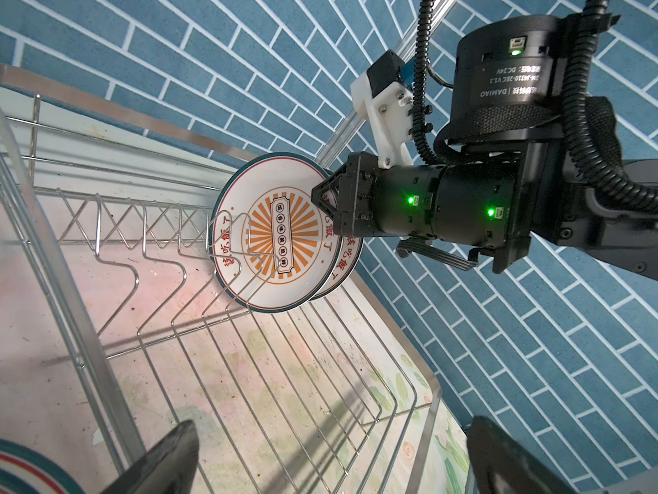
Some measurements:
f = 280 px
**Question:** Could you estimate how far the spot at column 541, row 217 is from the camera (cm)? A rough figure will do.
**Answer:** 17

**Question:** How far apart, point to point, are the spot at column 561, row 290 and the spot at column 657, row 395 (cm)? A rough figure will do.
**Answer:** 21

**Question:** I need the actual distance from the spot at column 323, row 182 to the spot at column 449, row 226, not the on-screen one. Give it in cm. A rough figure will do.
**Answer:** 15

